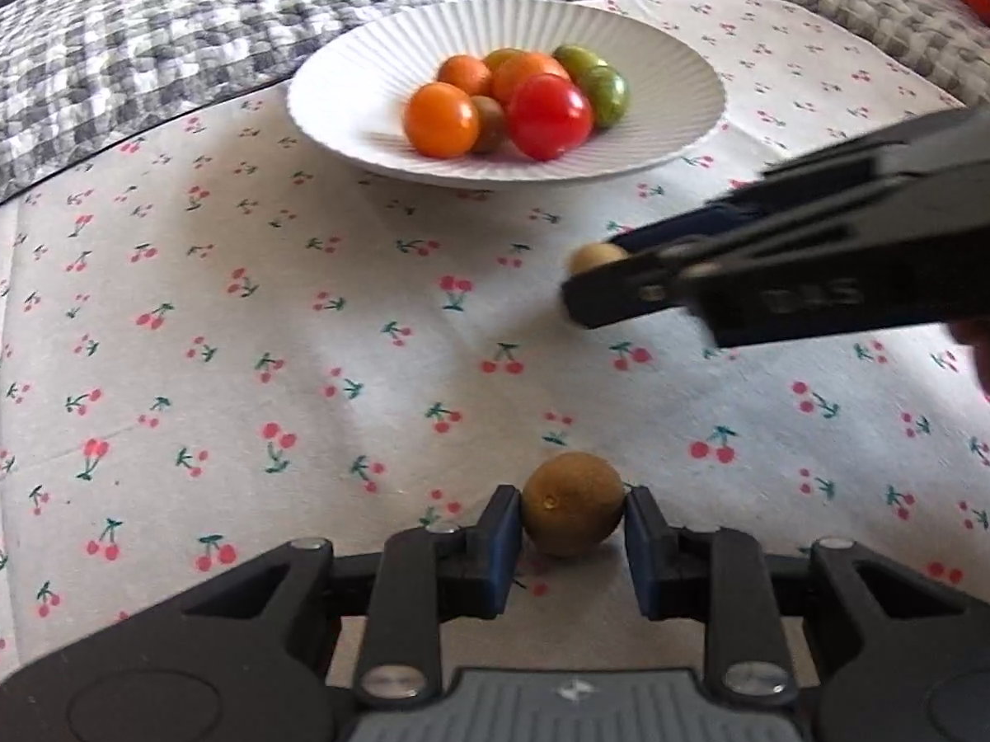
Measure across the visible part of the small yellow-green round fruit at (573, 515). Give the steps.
Real size: about 2.6 cm
Opposite edges: (573, 452), (573, 556)
Apparent size = 556 - 452 = 104 px
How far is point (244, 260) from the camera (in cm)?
22.9
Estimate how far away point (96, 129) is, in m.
0.269
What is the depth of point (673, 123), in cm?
27.1
